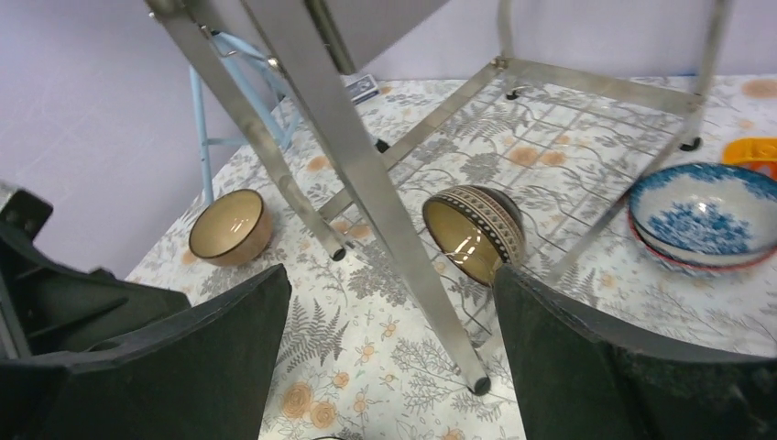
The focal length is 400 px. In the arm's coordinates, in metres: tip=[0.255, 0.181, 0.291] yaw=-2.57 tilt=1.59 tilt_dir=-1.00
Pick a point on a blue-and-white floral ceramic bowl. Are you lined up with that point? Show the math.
Blue-and-white floral ceramic bowl: at (703, 205)
Going straight down, the gripper lands: below the image
Offset right in the image ≈ 0.230 m
Offset up in the image ≈ 0.184 m
Image right, in the arm's axes = (cos(yaw), sin(yaw)) = (cos(-2.57), sin(-2.57)) = (-0.841, -0.541)
Image up, in the arm's axes = (-sin(yaw), cos(yaw)) = (0.541, -0.841)
Move = offset right × image right + offset up × image up = 0.230 × (-0.841, -0.541) + 0.184 × (0.541, -0.841) = (-0.094, -0.279) m
New position = tip + move = (0.255, 0.181) + (-0.094, -0.279) = (0.161, -0.098) m
Distance to move = √((-0.094)² + (-0.279)²) = 0.294 m
Lined up (within 0.02 m)? 0.294 ≥ 0.02, so no
